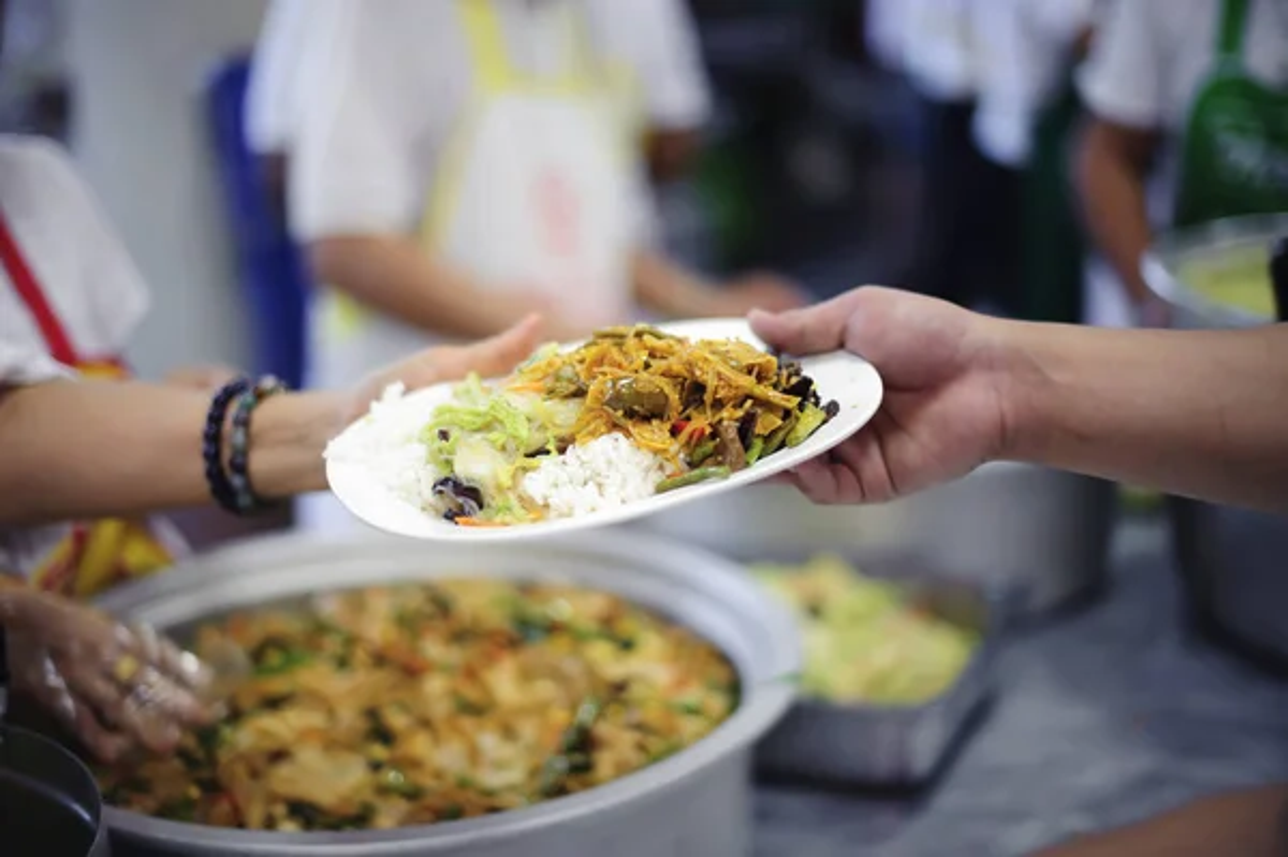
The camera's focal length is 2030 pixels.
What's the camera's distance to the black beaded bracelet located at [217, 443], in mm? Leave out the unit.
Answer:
1063
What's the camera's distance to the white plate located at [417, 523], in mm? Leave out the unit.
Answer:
927
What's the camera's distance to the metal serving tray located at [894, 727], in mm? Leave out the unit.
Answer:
1144
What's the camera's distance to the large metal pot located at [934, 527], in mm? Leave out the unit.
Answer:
1397
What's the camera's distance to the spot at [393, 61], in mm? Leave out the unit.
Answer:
1499
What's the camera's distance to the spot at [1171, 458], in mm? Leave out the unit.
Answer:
1050
